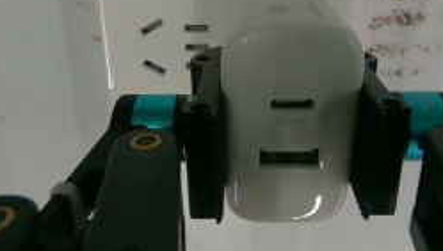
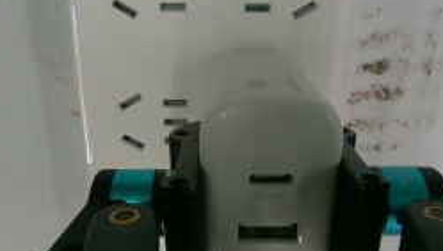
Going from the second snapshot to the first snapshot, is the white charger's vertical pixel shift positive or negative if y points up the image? positive
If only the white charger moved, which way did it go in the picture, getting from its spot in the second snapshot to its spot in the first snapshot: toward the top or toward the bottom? toward the top
